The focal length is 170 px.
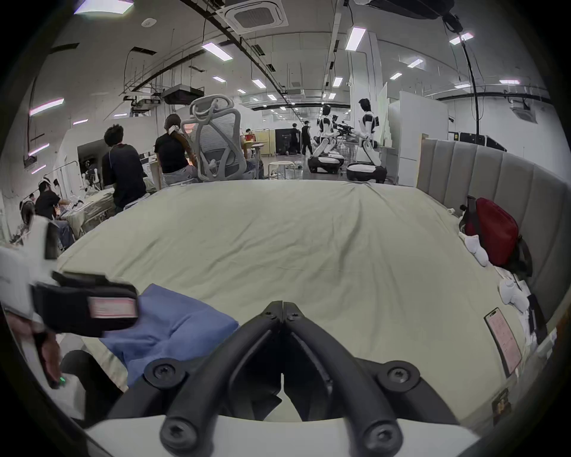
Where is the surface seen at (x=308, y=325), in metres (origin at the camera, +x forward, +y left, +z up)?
(0.077, -0.011, -0.049)

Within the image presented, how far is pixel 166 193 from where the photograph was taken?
1034mm

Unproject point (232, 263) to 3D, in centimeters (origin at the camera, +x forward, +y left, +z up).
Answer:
(36.2, 12.0, -7.7)

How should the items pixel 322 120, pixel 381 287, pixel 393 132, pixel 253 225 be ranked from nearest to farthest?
pixel 381 287 → pixel 253 225 → pixel 393 132 → pixel 322 120

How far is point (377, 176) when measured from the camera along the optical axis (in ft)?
8.033

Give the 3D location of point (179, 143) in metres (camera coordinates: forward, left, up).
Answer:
(1.315, 1.039, 0.833)

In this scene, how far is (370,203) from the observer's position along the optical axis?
652mm

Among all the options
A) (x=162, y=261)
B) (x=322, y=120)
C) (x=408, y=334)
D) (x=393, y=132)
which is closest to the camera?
(x=408, y=334)

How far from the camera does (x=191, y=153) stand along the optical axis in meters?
1.345

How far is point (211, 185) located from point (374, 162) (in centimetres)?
266.0

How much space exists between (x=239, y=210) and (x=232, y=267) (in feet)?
1.077

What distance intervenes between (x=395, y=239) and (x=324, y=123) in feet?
11.251

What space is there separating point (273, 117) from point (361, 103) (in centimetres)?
532.6

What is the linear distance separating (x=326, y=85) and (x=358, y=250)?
7.945 m

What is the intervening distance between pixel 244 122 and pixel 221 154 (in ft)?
20.838

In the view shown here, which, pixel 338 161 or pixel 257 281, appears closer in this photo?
pixel 257 281

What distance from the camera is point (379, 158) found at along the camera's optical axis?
97.28 inches

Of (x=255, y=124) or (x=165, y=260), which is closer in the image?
(x=165, y=260)

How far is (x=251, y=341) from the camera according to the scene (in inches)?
2.60

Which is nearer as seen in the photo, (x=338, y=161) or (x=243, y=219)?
(x=243, y=219)

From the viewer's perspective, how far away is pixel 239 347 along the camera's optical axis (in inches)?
2.39

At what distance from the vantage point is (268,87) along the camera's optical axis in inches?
222.71

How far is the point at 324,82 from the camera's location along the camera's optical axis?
17.279 ft
